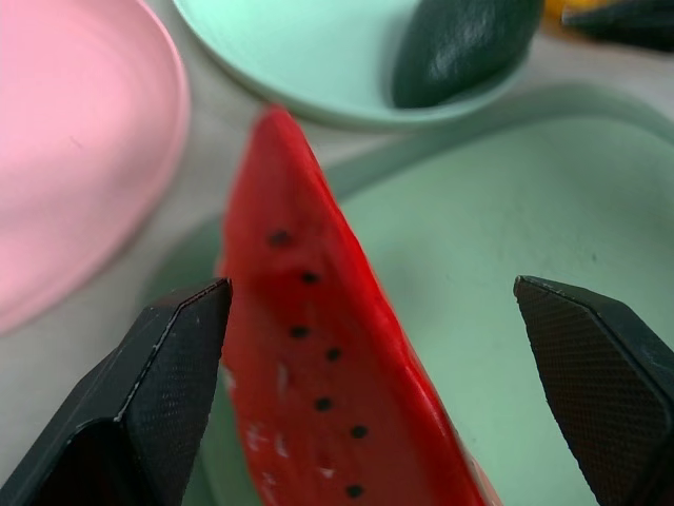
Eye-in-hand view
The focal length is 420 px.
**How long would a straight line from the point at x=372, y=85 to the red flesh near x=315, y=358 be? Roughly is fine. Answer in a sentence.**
Taking depth into account, the point at x=372, y=85 and the red flesh near x=315, y=358 are 0.17 meters apart.

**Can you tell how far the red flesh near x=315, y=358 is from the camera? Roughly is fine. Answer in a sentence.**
The red flesh near x=315, y=358 lies at roughly 0.10 meters from the camera.

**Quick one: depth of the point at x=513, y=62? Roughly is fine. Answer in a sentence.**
The camera is separated from the point at x=513, y=62 by 0.21 meters.

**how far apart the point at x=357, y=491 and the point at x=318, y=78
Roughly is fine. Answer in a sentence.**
The real-world distance between the point at x=357, y=491 and the point at x=318, y=78 is approximately 0.19 meters.

